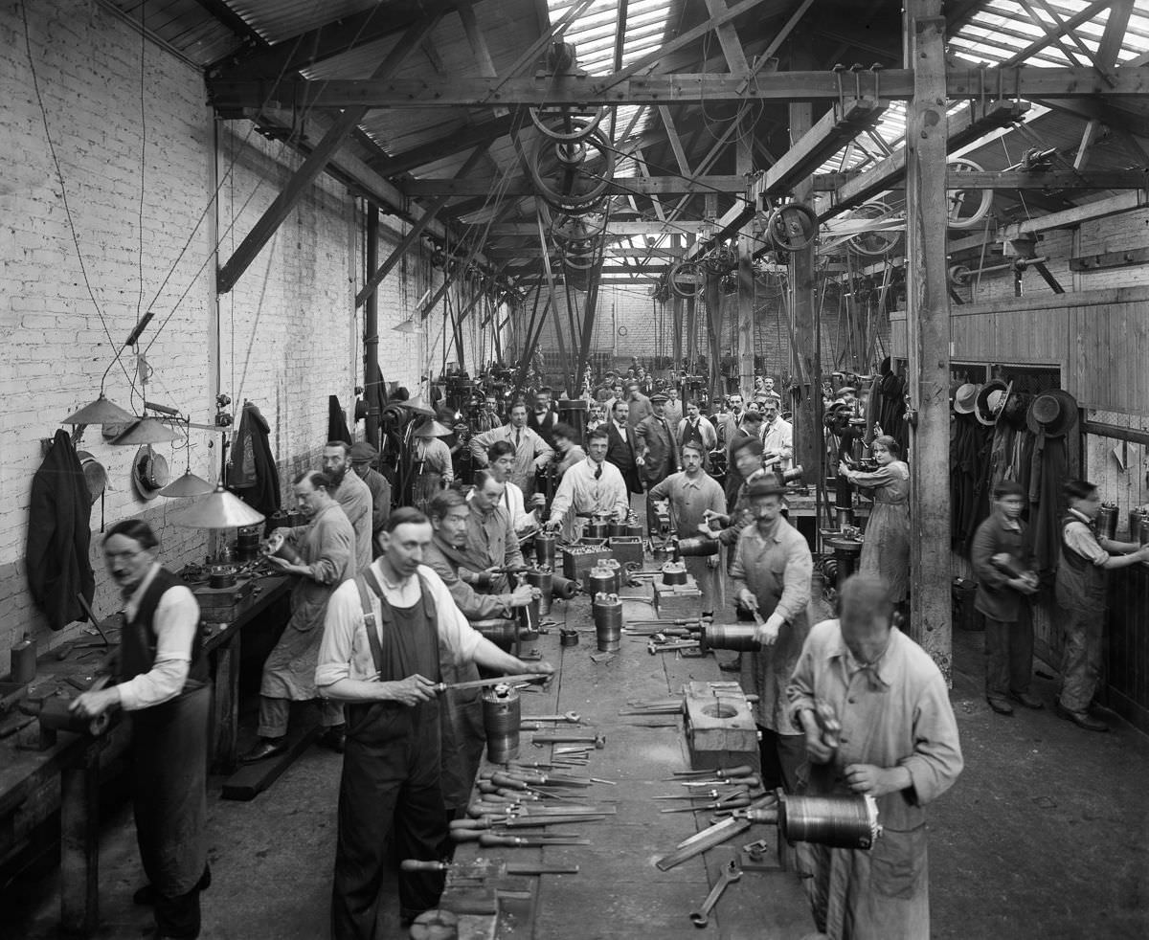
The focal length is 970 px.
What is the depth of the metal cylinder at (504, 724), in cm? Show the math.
Opposite edges: (502, 683), (502, 765)
Real size ≈ 35.4 cm
Size in the image = 765 - 683 = 82 px
Depth = focal length × real size / size in the image = 970 × 35.4 / 82 = 418.8 cm
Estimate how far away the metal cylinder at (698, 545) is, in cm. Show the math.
Opposite edges: (677, 546), (718, 546)
Real size ≈ 28.6 cm
Size in the image = 718 - 677 = 41 px
Depth = focal length × real size / size in the image = 970 × 28.6 / 41 = 676.6 cm
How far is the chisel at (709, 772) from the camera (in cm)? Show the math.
Opposite edges: (673, 776), (754, 770)
Real size ≈ 34.0 cm
Size in the image = √((754 - 673)² + (776 - 770)²) = 81 px
Depth = focal length × real size / size in the image = 970 × 34.0 / 81 = 407.2 cm
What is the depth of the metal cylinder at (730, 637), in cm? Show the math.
Opposite edges: (700, 644), (760, 643)
Real size ≈ 30.7 cm
Size in the image = √((760 - 700)² + (644 - 643)²) = 60 px
Depth = focal length × real size / size in the image = 970 × 30.7 / 60 = 496.3 cm
